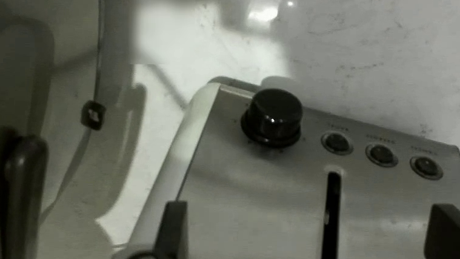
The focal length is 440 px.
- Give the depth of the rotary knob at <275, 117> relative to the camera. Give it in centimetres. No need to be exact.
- 20 cm
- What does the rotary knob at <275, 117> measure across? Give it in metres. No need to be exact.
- 0.03 m
